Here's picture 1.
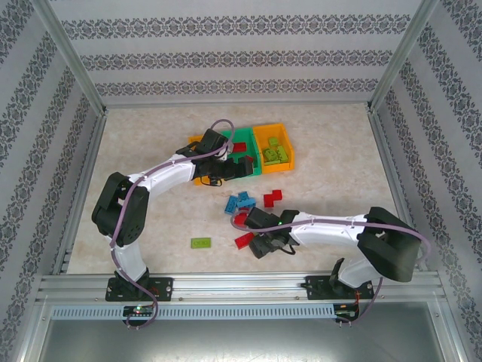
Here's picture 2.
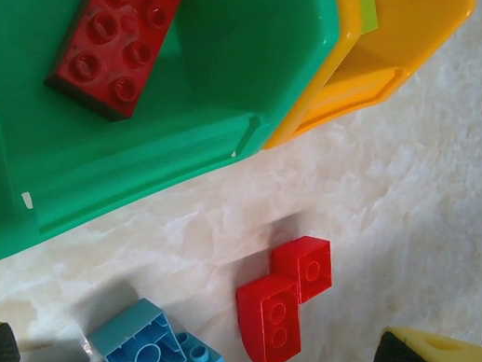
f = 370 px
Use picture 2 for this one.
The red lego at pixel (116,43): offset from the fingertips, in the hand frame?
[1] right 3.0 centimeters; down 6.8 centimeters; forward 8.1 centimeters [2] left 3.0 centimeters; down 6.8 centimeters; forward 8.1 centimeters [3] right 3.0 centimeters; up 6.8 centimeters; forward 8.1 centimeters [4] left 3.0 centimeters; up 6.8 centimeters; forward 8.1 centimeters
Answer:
4
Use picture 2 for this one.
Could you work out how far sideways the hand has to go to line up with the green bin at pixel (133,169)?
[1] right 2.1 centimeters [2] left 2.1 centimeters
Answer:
2
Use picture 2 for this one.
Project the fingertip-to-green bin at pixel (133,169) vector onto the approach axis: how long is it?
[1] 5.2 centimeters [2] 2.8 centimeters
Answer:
1
